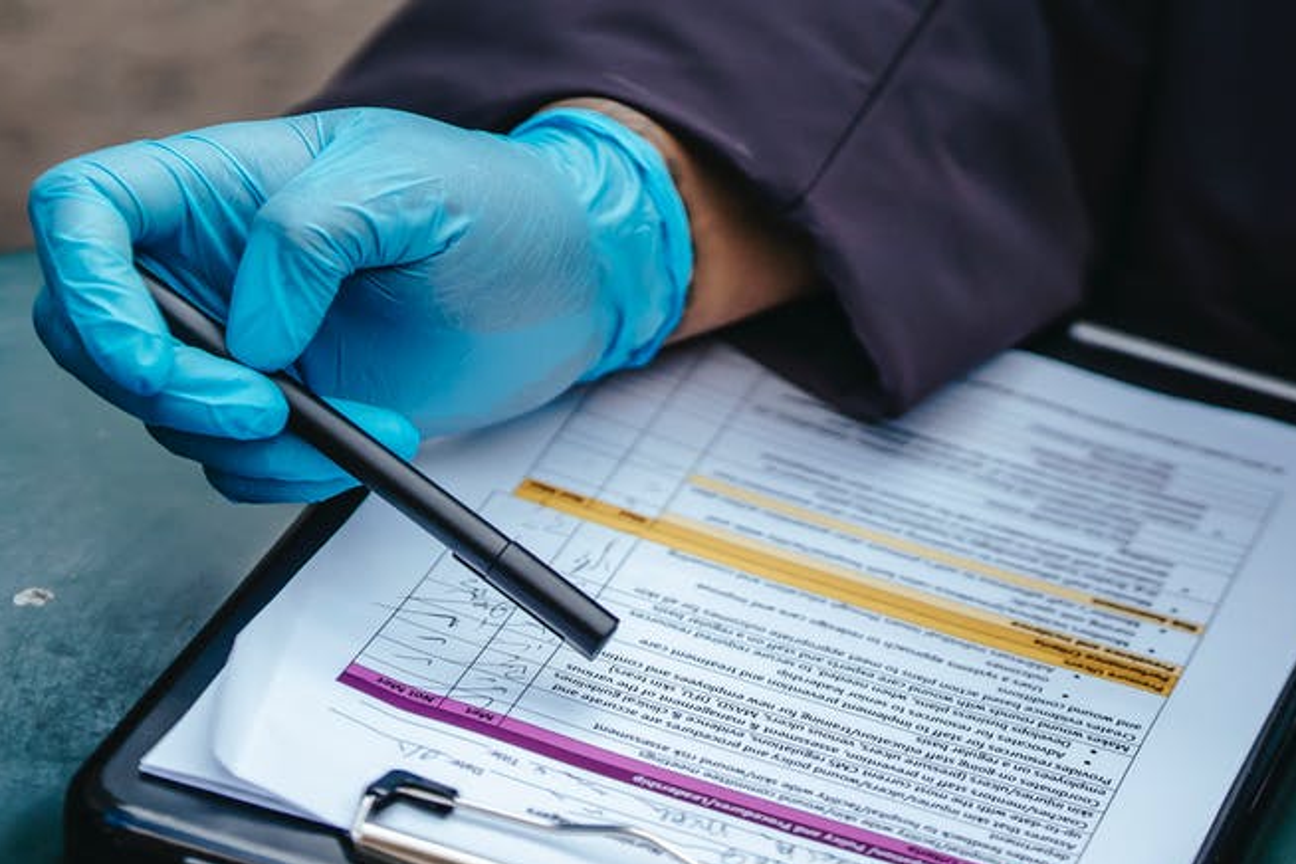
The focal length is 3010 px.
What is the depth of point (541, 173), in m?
0.659
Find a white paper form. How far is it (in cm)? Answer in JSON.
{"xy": [831, 662], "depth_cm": 60.6}
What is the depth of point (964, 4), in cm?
72.1
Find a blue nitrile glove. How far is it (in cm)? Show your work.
Location: (355, 274)
Edge pixels: (36, 304), (688, 246)
Size in the image = √((688 - 36)² + (304 - 246)²) = 655 px
True size ≈ 13.8 cm
Depth = focal length × true size / size in the image = 3010 × 13.8 / 655 = 63.4 cm
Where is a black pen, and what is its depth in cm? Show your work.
Location: (413, 496)
Edge pixels: (141, 276), (603, 643)
Size in the image = √((603 - 141)² + (643 - 276)²) = 590 px
True size ≈ 11.5 cm
Depth = focal length × true size / size in the image = 3010 × 11.5 / 590 = 58.7 cm
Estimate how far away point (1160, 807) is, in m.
0.585
